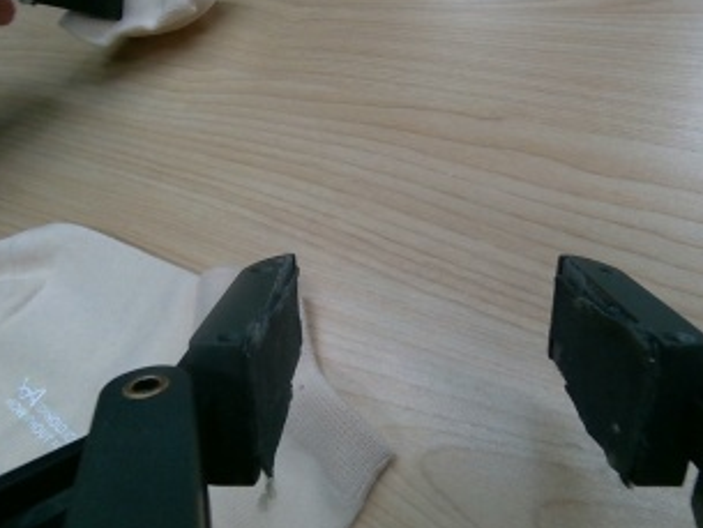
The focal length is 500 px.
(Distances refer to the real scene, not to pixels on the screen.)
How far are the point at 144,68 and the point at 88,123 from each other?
4.6 centimetres

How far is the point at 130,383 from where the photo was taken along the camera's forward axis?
69mm

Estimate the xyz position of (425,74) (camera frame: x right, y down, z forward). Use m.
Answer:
(0.033, -0.084, 0.221)

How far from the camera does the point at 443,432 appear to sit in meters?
0.131

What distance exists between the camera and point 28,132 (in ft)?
0.905

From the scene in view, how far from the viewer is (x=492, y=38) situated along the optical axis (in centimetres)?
22.5

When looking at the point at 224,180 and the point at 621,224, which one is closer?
the point at 621,224

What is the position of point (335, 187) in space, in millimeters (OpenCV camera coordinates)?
(-6, -29, 194)

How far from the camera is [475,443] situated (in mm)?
127

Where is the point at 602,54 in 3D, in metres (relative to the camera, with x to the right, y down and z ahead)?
(0.105, -0.087, 0.200)

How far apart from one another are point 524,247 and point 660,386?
0.094 meters

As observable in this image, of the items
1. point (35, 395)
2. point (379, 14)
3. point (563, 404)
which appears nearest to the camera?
point (563, 404)

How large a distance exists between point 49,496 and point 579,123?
0.618 ft

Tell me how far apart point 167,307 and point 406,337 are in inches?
3.38

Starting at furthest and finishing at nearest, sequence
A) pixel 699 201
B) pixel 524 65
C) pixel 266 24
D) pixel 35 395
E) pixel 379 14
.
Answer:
pixel 266 24, pixel 379 14, pixel 524 65, pixel 35 395, pixel 699 201

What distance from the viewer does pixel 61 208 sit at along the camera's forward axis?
231mm

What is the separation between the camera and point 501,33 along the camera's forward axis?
22.6 cm

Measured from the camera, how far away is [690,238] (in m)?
0.143

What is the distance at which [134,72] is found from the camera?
287 millimetres

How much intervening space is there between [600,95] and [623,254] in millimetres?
76

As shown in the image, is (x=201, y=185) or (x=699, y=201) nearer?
(x=699, y=201)

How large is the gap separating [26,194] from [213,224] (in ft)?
0.355

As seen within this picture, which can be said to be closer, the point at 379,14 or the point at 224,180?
the point at 224,180
